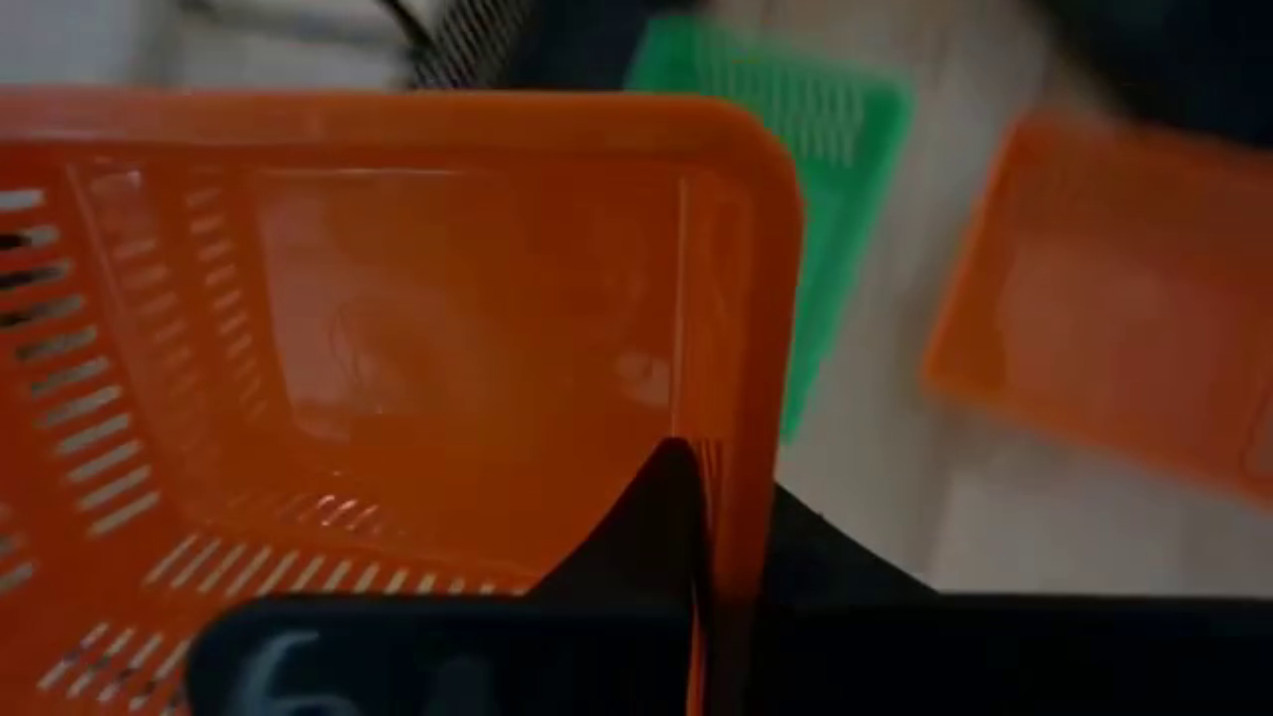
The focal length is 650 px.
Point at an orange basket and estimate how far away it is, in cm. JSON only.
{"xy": [1102, 339], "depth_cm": 28.3}
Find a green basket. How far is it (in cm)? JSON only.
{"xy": [832, 110], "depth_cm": 27.4}
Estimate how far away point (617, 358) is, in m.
0.16
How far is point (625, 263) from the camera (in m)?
0.15
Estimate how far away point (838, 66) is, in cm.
32.1
